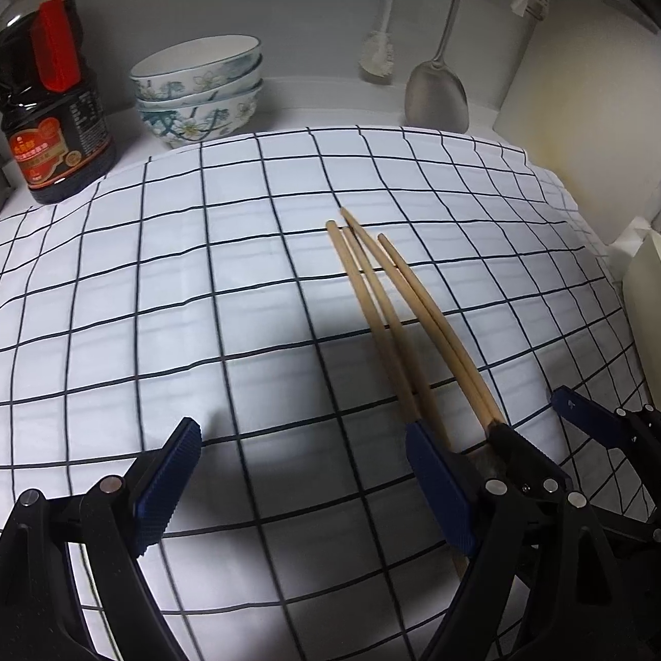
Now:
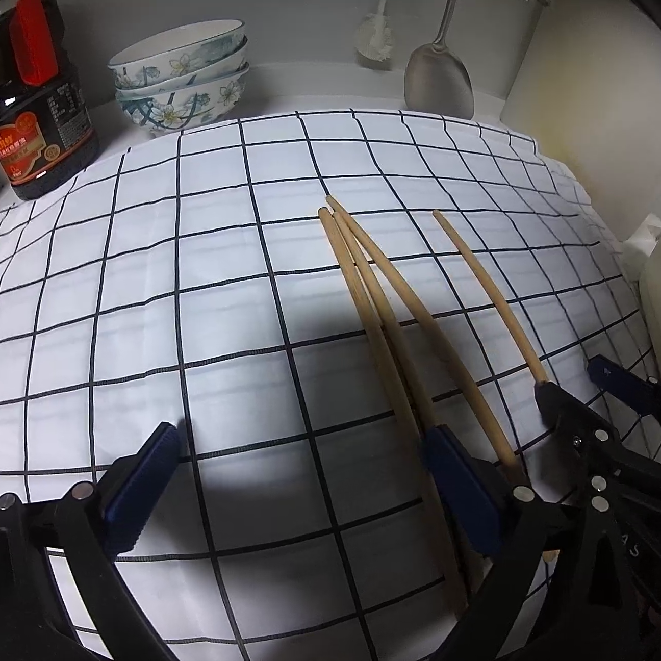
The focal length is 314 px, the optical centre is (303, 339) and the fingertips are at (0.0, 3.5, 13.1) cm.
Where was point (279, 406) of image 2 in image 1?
[308, 392]
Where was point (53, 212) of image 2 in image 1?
[78, 217]
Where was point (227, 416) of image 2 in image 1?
[265, 401]
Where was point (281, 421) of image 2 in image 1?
[311, 403]
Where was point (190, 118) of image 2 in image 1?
[210, 131]
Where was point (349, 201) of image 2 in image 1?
[360, 214]
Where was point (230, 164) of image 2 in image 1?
[251, 178]
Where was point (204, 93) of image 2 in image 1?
[224, 109]
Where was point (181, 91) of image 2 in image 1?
[203, 106]
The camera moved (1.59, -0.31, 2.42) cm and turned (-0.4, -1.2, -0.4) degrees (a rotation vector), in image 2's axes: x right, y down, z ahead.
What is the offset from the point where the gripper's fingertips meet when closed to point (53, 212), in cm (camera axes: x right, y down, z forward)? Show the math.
In image 1: (78, 217)
Lens distortion: too large to triangulate
Estimated depth ≈ 16.4 cm
Right of the camera ≈ -18.8 cm
Down from the camera ≈ -9.5 cm
Offset = (right, down, depth) - fingertips = (-18.8, -9.5, 16.4) - (0.0, 3.5, 13.1) = (-18.8, -13.0, 3.3) cm
Between the fingers? no
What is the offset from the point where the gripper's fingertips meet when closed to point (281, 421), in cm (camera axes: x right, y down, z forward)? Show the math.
In image 1: (311, 403)
Lens distortion: small
Without the rotation = (311, 403) rotated by (0.4, 1.2, 0.4) degrees = (317, 401)
Parallax in x = 317 - 281 = 36 px
Pixels from centre = 317 - 303 = 14 px
Depth = (focal length × move right - pixels from centre × move ahead) / parallax = (314 × 1.59 - 14 × 2.42) / 36 = (499.26 - 33.88) / 36 = 465.38 / 36 = 12.9 cm
Right of the camera = (x - centre x) × depth / focal length = (281 - 303) × 12.9 / 314 = -0.9 cm
Down from the camera = (y - centre y) × depth / focal length = (421 - 339) × 12.9 / 314 = 3.4 cm
Offset = (right, down, depth) - fingertips = (-0.9, 3.4, 12.9) - (0.0, 3.5, 13.1) = (-0.9, -0.1, -0.2) cm
Between the fingers? yes
